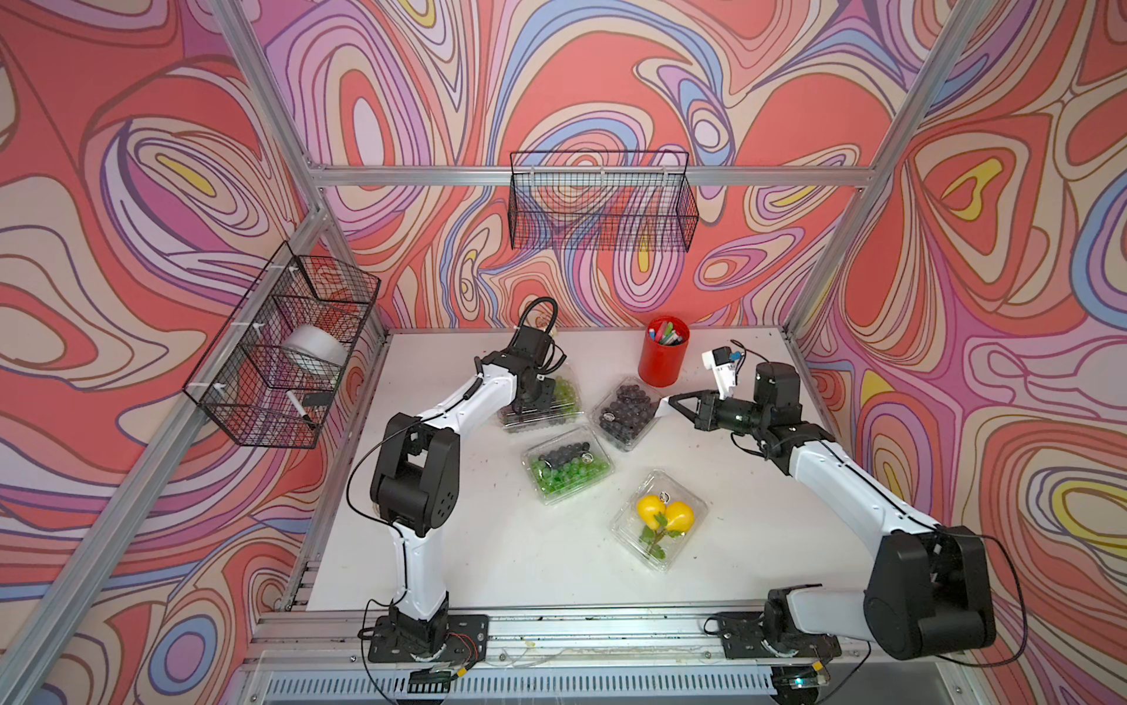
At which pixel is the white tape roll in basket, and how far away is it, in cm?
(317, 343), 75.4 cm
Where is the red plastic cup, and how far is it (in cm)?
(664, 345), 104.7 cm
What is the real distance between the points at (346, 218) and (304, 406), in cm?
48.3
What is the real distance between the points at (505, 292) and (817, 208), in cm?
78.2
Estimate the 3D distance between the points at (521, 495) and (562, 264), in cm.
58.2
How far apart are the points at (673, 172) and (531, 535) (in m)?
0.802
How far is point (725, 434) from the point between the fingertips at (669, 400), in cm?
12.0
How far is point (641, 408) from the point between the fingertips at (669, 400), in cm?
16.8
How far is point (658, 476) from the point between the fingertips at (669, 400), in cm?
17.4
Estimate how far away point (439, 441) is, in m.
0.514
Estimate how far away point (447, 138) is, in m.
0.873
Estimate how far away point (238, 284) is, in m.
0.729
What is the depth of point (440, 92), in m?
0.812
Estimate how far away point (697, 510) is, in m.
0.852
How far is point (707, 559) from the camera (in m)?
0.847
